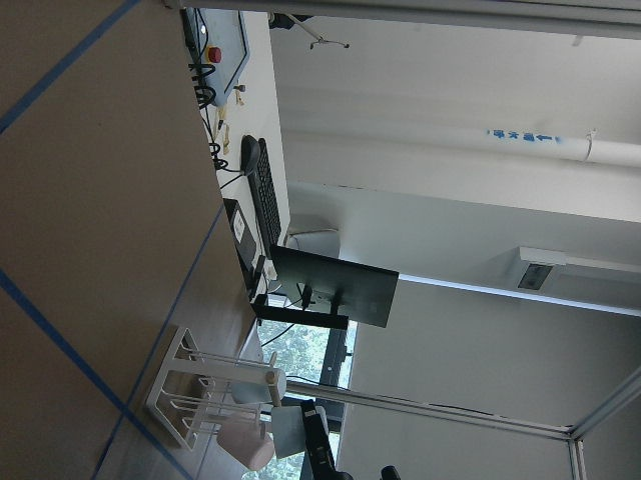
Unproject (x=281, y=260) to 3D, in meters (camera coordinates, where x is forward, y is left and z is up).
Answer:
(1.162, 0.097, -0.044)

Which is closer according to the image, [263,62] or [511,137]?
[263,62]

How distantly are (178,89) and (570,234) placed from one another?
2343mm

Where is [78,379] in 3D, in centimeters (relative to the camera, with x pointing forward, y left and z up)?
(50.8, 26.5, -15.0)

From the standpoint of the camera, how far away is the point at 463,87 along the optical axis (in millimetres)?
2665

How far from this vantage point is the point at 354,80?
9.091 feet

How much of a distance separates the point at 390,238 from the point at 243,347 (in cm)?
175.4

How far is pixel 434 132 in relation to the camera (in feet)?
8.30

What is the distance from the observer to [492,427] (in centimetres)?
135.0

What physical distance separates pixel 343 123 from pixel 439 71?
615mm

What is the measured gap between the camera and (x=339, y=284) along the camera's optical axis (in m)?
1.20

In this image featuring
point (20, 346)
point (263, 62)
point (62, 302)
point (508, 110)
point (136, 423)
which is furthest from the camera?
point (508, 110)

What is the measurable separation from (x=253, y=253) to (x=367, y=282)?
1.045 ft

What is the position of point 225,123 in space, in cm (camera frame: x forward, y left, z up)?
(108.6, 22.2, 27.8)

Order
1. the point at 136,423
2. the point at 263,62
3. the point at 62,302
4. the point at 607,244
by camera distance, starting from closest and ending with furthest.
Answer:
1. the point at 62,302
2. the point at 136,423
3. the point at 263,62
4. the point at 607,244

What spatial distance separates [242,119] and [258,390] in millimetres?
708

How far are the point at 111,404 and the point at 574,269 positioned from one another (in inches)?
101.54

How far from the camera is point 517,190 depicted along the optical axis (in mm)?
2422

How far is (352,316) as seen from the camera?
1445 mm

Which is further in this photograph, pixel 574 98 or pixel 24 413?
pixel 574 98

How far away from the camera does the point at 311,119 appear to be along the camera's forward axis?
104.78 inches

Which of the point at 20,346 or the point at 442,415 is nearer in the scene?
the point at 20,346

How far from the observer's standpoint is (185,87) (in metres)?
0.66
